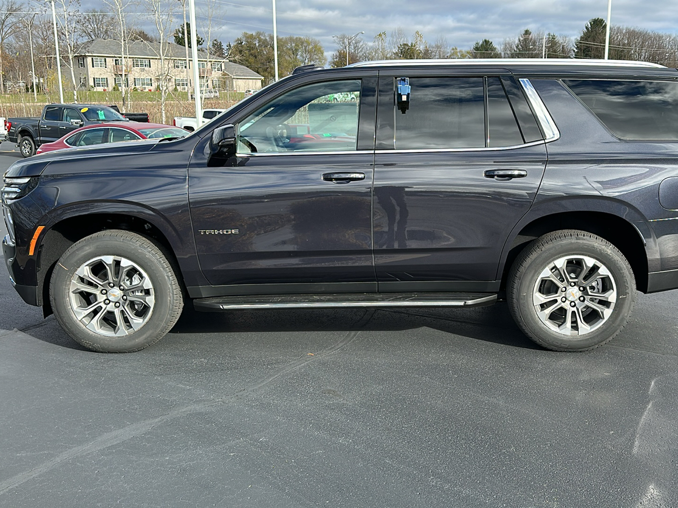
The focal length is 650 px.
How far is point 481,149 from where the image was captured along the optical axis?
4.28 m

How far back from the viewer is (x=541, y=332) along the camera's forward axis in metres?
4.40

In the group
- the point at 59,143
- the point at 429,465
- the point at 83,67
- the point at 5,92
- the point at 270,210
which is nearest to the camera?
the point at 429,465

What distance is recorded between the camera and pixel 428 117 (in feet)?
14.2

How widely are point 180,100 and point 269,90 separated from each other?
4176 centimetres

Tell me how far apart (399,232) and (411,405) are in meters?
1.19

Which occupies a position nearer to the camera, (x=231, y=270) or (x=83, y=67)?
(x=231, y=270)

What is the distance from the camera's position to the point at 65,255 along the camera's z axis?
14.9ft

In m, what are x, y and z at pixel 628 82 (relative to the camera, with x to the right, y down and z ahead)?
(1.98, -1.17, 4.33)

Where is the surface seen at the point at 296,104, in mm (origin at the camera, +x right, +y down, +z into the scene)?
(-289, -1021, 4460)

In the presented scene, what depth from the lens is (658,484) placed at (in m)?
2.84

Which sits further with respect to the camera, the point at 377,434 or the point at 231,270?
the point at 231,270

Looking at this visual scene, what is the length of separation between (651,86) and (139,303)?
12.7 ft

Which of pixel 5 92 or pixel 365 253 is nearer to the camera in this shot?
pixel 365 253

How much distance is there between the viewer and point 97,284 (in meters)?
4.60

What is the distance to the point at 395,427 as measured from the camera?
3447 millimetres

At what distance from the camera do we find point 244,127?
447cm

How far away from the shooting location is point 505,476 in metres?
2.95

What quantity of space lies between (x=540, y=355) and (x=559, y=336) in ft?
0.60

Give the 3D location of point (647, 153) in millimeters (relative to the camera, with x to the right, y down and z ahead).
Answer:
(2058, -669, 4214)

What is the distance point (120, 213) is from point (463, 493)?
9.60ft

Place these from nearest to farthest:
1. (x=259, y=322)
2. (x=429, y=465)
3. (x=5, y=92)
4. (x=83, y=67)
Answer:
1. (x=429, y=465)
2. (x=259, y=322)
3. (x=5, y=92)
4. (x=83, y=67)

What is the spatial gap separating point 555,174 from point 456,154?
0.67m
